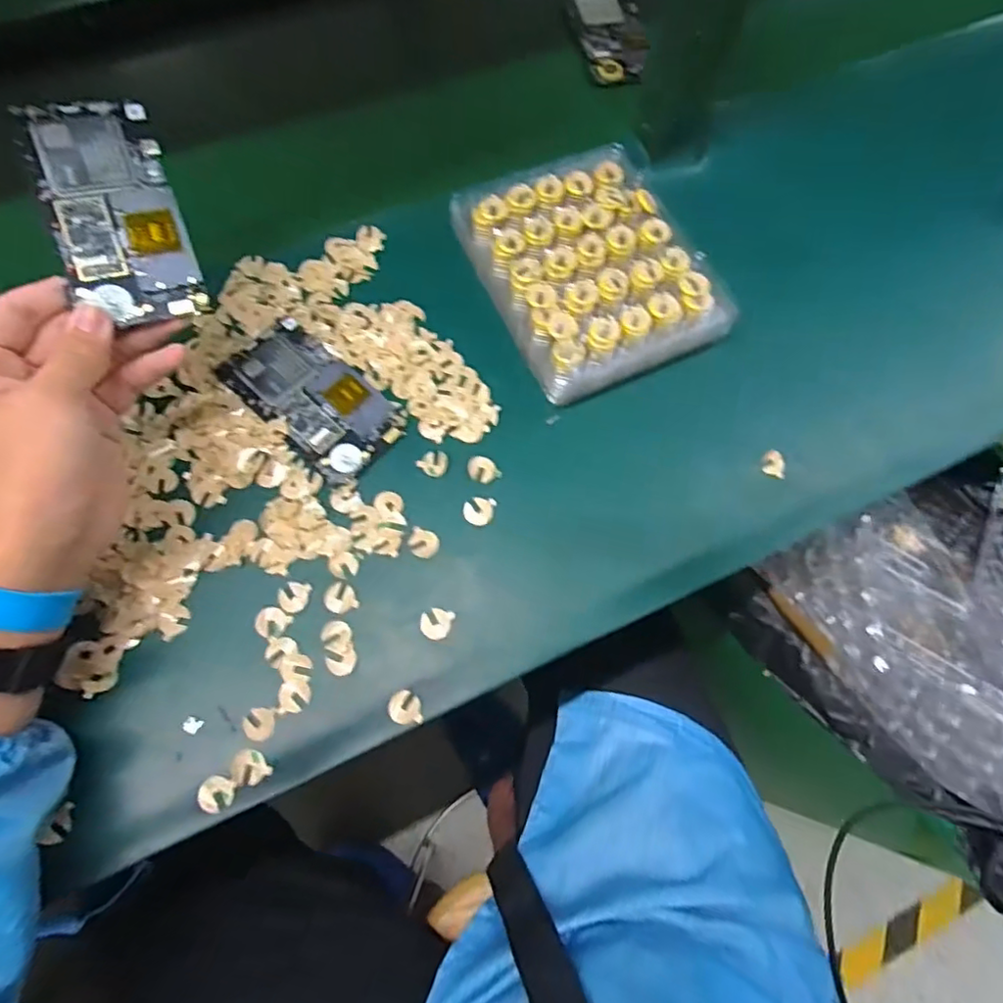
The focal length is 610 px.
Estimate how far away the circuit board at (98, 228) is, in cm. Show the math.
Opposite edges: (76, 102), (149, 325)
True size ≈ 13.1 cm
Apparent size = sqrt((149 - 76)^2 + (325 - 102)^2) = 235 px
Distance = focal length * true size / apparent size = 610 * 13.1 / 235 = 34.0 cm
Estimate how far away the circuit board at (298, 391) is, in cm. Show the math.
Opposite edges: (255, 342), (376, 458)
True size ≈ 11.5 cm
Apparent size = sqrt((376 - 255)^2 + (458 - 342)^2) = 168 px
Distance = focal length * true size / apparent size = 610 * 11.5 / 168 = 41.8 cm
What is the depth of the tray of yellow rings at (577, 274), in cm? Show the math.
Opposite edges: (535, 168), (648, 370)
True size ≈ 17.0 cm
Apparent size = sqrt((648 - 535)^2 + (370 - 168)^2) = 231 px
Distance = focal length * true size / apparent size = 610 * 17.0 / 231 = 44.9 cm
